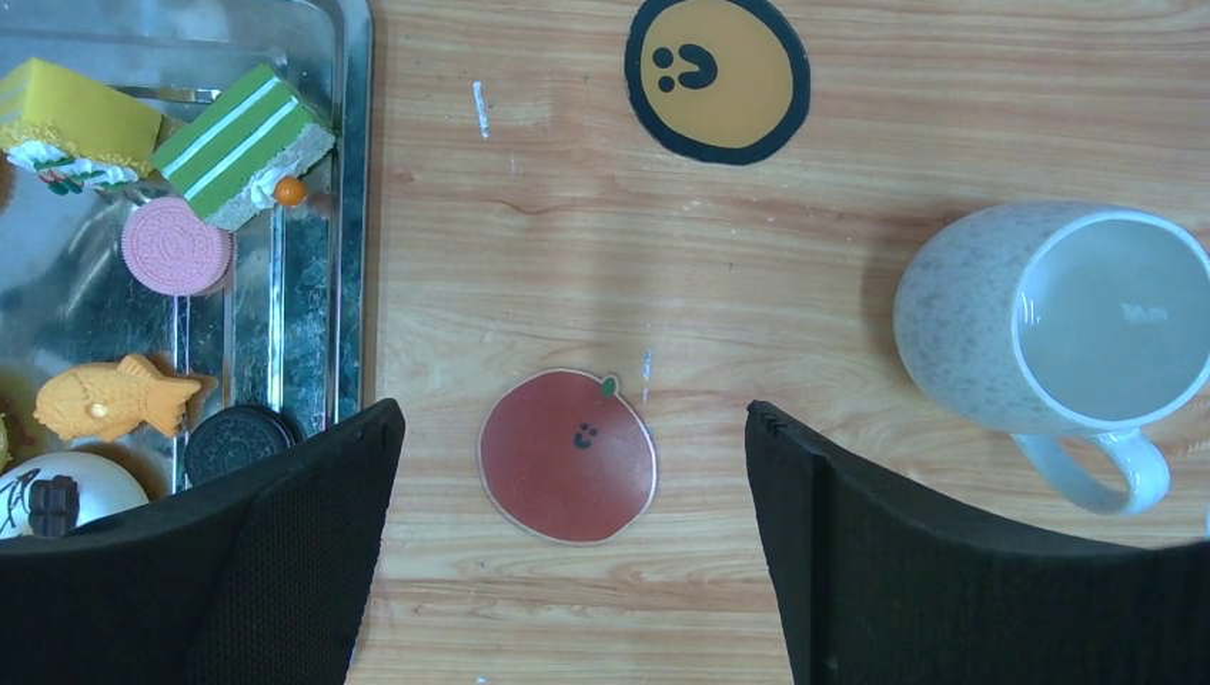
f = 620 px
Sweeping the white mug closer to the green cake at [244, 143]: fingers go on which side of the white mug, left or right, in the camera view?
right
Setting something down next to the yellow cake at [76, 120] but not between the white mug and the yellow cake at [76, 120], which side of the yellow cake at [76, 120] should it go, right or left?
left
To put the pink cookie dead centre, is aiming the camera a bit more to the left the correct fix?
yes
